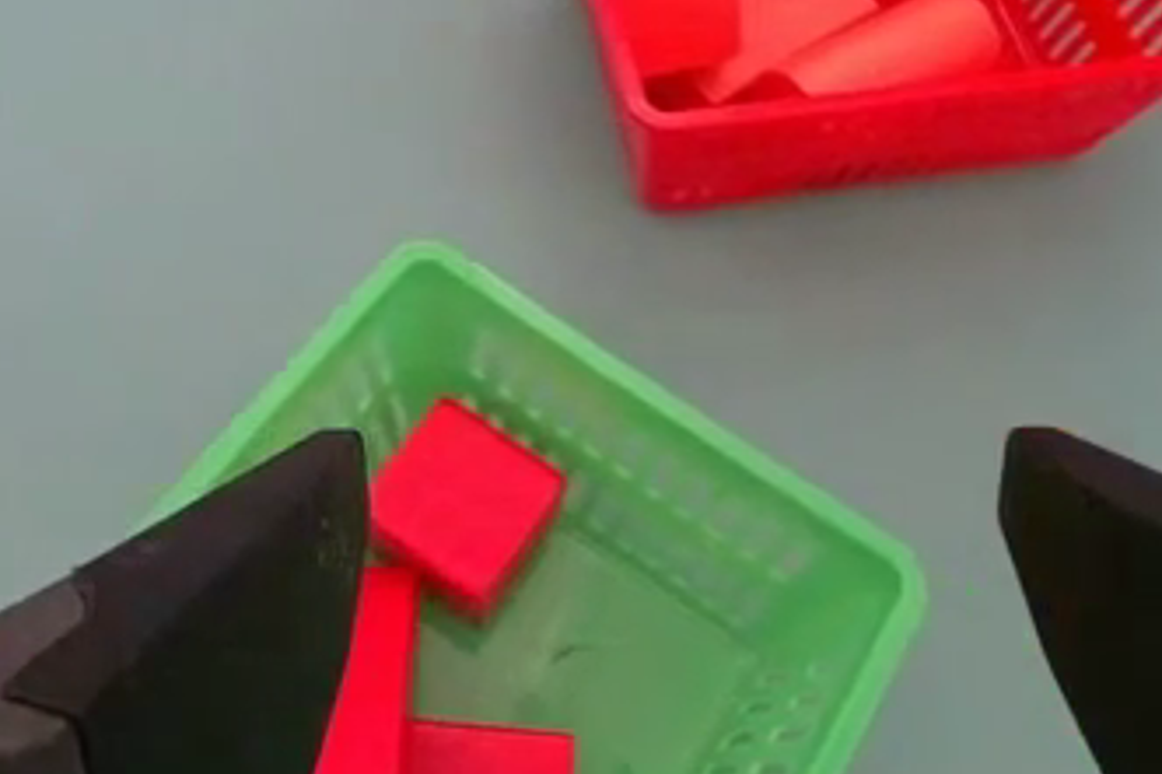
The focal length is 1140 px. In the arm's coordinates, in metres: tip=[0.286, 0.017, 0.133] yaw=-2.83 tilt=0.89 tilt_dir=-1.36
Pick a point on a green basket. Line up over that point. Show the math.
Green basket: pixel (645, 660)
Spot straight below the gripper: (546, 728)
Gap right in the image ≈ 0.020 m
Gap up in the image ≈ 0.013 m
Image right, in the arm's axes = (cos(yaw), sin(yaw)) = (cos(-2.83), sin(-2.83)) = (-0.952, -0.307)
Image up, in the arm's axes = (-sin(yaw), cos(yaw)) = (0.307, -0.952)
Move = gap right × image right + gap up × image up = 0.020 × (-0.952, -0.307) + 0.013 × (0.307, -0.952) = (-0.015, -0.019) m
New position = tip + move = (0.286, 0.017) + (-0.015, -0.019) = (0.271, -0.002) m
Length of the move = √((-0.015)² + (-0.019)²) = 0.024 m
Lined up before moving (within 0.02 m)? 0.024 ≥ 0.02, so no
